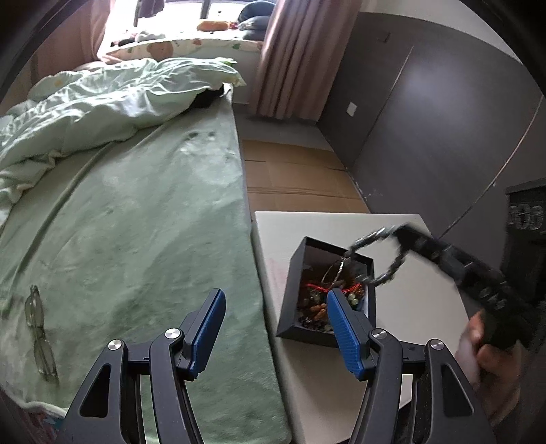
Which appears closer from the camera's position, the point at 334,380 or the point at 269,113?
the point at 334,380

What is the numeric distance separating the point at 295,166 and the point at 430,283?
3.370 ft

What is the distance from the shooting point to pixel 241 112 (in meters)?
1.474

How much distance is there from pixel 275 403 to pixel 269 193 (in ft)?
3.055

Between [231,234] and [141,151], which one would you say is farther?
[141,151]

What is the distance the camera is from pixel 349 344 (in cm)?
7.6

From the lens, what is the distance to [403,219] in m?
0.433

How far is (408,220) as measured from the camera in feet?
1.431

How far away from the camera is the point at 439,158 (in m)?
0.641

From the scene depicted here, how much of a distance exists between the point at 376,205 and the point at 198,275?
1.074 m

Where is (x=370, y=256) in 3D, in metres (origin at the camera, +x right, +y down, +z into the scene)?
(0.168, 0.033, 0.344)

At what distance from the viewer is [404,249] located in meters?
0.149

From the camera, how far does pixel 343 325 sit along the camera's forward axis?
0.087m

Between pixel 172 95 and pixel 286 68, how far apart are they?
3.648ft

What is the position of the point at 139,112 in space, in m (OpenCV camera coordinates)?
(-0.337, -0.312, 0.375)

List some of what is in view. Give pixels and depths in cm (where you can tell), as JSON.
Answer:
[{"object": "bead bracelet", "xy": [379, 256]}, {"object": "bed", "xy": [153, 222], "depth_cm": 27.9}, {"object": "white side table", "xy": [426, 307], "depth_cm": 30.6}, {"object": "black jewelry box", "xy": [290, 324], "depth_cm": 19.2}]

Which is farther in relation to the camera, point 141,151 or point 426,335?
point 141,151

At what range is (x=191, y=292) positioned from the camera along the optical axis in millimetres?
237
